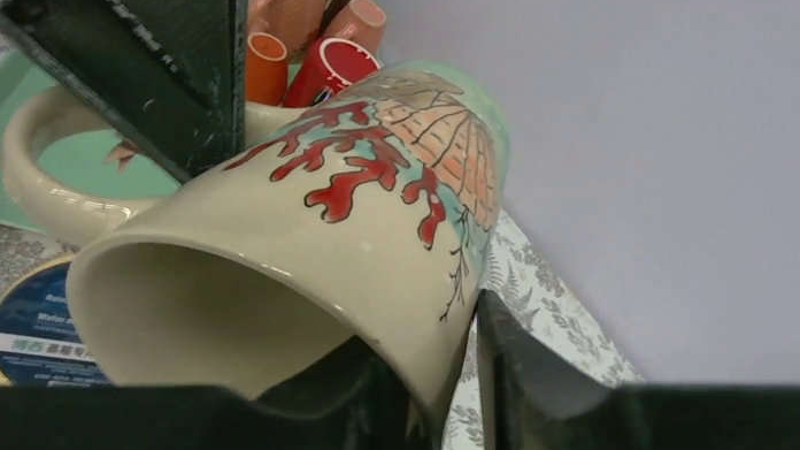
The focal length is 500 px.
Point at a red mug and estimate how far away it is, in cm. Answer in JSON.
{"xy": [338, 63], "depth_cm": 48.7}
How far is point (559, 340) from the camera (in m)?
0.59
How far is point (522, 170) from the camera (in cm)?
63.5
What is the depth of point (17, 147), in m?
0.13
